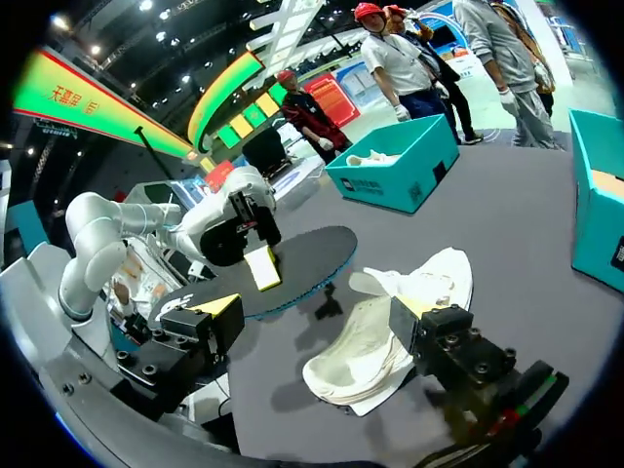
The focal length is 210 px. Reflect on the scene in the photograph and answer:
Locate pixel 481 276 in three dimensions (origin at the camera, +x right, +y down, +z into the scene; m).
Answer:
(0.264, 0.084, 0.245)

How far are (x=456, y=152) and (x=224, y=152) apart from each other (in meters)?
7.394

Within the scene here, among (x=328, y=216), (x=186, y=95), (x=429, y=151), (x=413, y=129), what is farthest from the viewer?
(x=186, y=95)

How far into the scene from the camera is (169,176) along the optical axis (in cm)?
575.6

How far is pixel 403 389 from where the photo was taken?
19.5 cm

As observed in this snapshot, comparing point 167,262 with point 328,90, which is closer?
point 167,262

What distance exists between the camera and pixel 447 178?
475 mm

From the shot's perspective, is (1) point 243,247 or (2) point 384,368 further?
(1) point 243,247

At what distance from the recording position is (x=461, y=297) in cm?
20.8

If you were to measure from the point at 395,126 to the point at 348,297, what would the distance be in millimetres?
611

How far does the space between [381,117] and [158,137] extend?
285.37 inches

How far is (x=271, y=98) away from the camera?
6.317 m

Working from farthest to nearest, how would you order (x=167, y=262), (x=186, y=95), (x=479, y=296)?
(x=186, y=95)
(x=167, y=262)
(x=479, y=296)

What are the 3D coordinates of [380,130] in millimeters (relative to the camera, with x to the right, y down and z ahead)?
(255, -372, 733)

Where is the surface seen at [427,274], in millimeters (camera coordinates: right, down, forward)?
(145, 66, 236)

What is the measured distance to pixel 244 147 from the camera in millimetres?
6022

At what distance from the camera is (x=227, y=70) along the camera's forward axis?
516.1 centimetres

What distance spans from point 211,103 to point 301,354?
7.638 metres

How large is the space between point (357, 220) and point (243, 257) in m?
0.405

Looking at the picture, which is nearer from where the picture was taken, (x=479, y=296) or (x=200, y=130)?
(x=479, y=296)

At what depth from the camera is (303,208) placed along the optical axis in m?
0.987

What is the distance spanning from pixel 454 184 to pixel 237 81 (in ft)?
24.728

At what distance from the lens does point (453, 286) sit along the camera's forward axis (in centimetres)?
22.3
